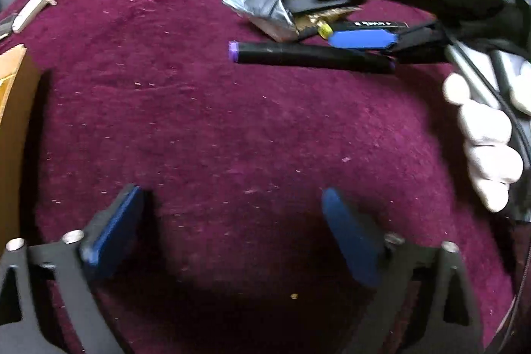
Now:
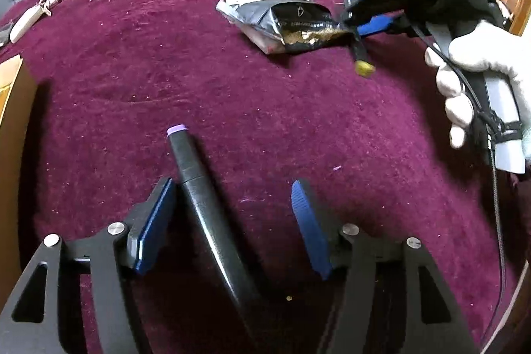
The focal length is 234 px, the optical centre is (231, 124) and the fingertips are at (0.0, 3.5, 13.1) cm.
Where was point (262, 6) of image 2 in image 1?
out of view
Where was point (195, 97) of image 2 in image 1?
[201, 84]
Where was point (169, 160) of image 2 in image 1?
[173, 149]
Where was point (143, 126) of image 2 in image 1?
[147, 114]
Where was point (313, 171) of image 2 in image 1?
[321, 163]
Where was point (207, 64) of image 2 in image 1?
[213, 52]
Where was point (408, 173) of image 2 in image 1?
[416, 168]
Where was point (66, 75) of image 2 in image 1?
[69, 63]
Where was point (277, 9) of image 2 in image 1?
out of view
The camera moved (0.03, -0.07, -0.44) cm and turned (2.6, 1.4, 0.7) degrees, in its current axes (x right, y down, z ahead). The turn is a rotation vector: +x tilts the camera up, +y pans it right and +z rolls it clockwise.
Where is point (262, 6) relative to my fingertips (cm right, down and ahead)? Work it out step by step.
Match in image 1: out of view, so can't triangulate
Depth ≈ 17.7 cm
Right of the camera ≈ 2.6 cm
Down from the camera ≈ -9.9 cm
Offset = (right, down, depth) - fingertips = (2.6, -9.9, 17.7) - (0.0, 3.5, 13.1) = (2.6, -13.4, 4.6) cm
Would the fingertips close on that exact spot? no
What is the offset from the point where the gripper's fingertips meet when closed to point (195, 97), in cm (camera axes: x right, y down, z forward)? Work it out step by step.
Match in image 1: (201, 84)
Lens distortion: small
With the camera's turn undone = (201, 84) rotated by (-2.6, -1.4, -0.7) degrees = (195, 95)
Parallax in y = 95 - 97 = -2 px, too small to triangulate
Depth ≈ 16.5 cm
Right of the camera = (x - centre x) × depth / focal length = (195 - 231) × 16.5 / 234 = -2.5 cm
Down from the camera = (y - centre y) × depth / focal length = (97 - 124) × 16.5 / 234 = -1.9 cm
Offset = (right, down, depth) - fingertips = (-2.5, -1.9, 16.5) - (0.0, 3.5, 13.1) = (-2.5, -5.4, 3.4) cm
Would the fingertips close on that exact spot? no
